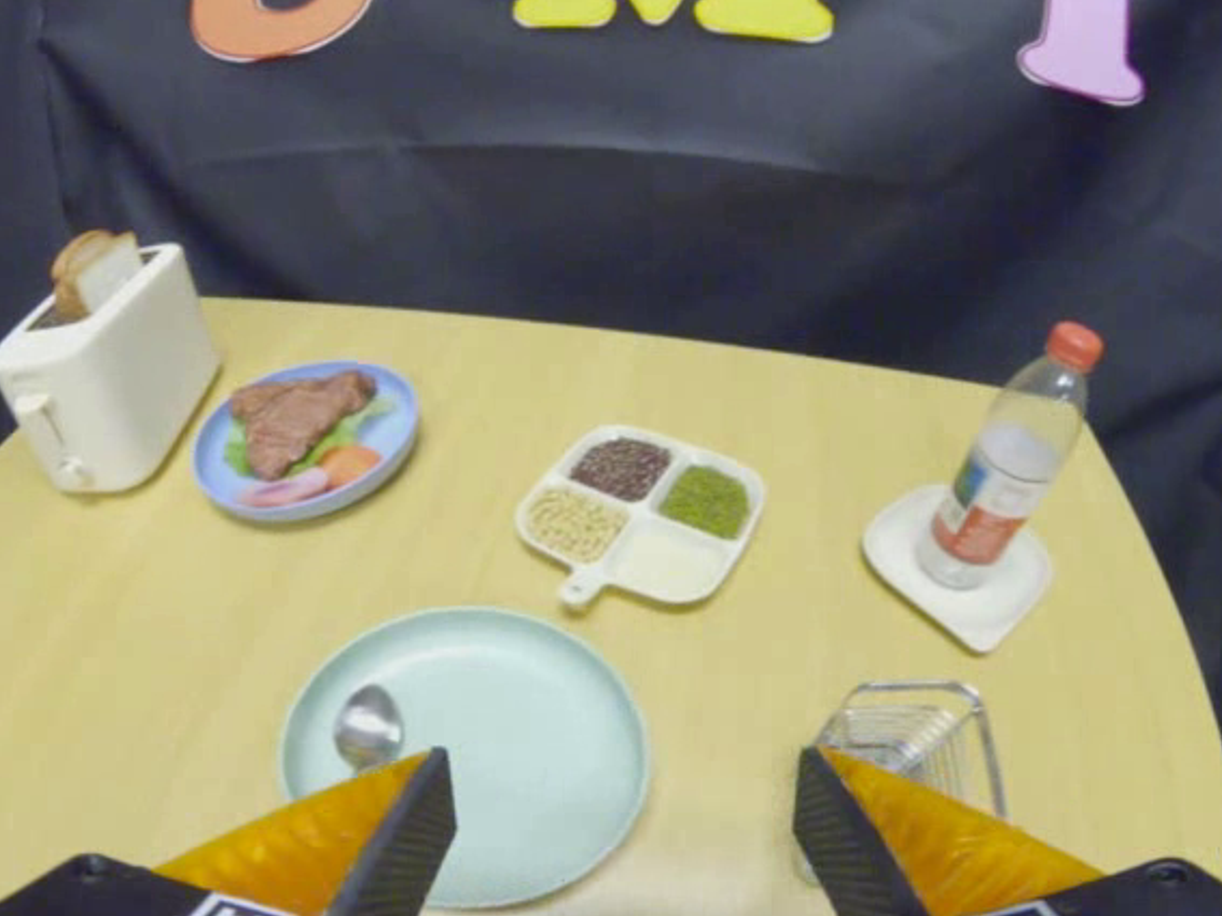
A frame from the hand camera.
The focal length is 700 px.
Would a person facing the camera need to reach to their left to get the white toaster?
no
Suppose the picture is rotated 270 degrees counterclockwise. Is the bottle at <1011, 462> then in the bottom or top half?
bottom
